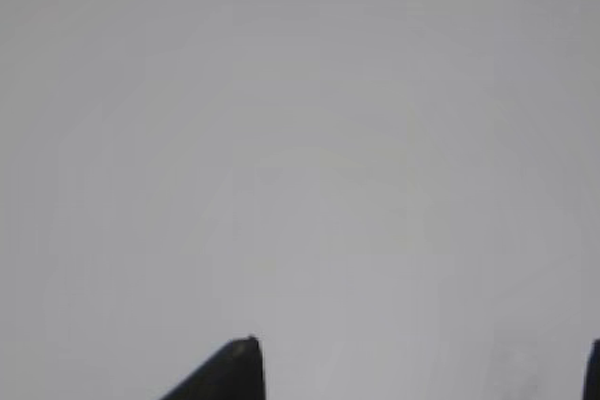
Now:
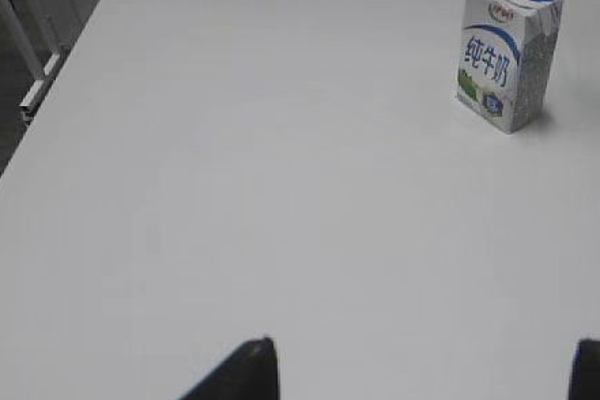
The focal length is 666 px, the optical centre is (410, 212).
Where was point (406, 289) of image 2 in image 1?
[391, 164]
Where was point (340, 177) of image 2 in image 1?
[316, 27]
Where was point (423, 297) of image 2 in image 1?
[411, 173]
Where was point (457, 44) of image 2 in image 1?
out of view
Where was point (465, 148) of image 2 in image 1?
out of view
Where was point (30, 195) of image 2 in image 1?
out of view
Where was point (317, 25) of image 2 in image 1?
out of view
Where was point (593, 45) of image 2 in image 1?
out of view
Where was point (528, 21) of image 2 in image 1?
out of view
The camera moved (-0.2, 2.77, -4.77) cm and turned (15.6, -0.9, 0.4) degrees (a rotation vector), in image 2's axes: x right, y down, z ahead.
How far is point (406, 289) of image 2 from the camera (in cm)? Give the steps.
Match in image 1: (391, 164)
Lens distortion: small
With the camera's turn undone = (391, 164) rotated by (-15.6, 0.9, -0.4) degrees = (402, 347)
Parallax in y = 347 - 289 = 58 px
Pixels from centre = 347 - 212 = 135 px
Depth = (focal length · move down - pixels from centre · move ahead) / parallax = (666 · 2.77 - 135 · (-4.77)) / 58 = (1844.82 - (-643.95)) / 58 = 2488.77 / 58 = 42.9 cm
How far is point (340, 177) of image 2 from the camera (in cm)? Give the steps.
Match in image 1: (316, 27)
Lens distortion: small
With the camera's turn undone = (316, 27) rotated by (-15.6, 0.9, -0.4) degrees = (329, 214)
Parallax in y = 214 - 177 = 37 px
Pixels from centre = 214 - 212 = 2 px
Depth = (focal length · move down - pixels from centre · move ahead) / parallax = (666 · 2.77 - 2 · (-4.77)) / 37 = (1844.82 - (-9.54)) / 37 = 1854.36 / 37 = 50.1 cm
